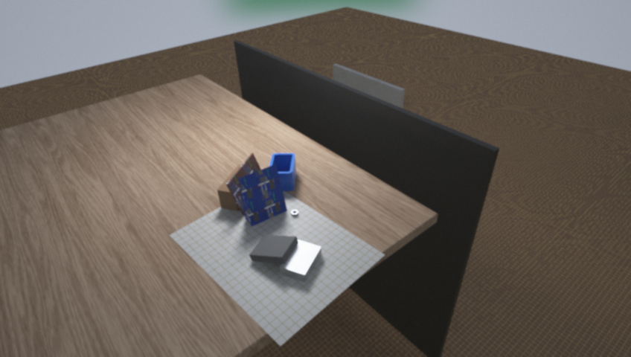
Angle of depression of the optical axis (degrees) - 36 deg
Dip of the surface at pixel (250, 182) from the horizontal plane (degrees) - 74 deg
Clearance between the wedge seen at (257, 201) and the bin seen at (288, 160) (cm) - 5 centimeters
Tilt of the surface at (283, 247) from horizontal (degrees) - 16 deg
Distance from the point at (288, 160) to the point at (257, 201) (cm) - 21 centimeters
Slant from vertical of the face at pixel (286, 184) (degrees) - 0 deg
